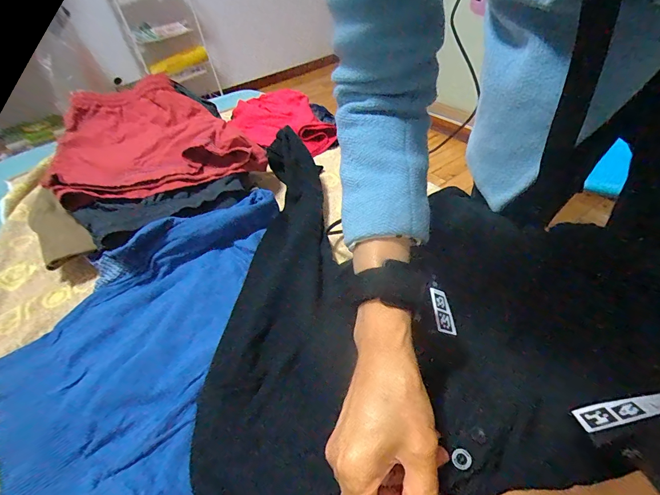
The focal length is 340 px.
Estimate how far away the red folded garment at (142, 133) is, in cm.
59.8
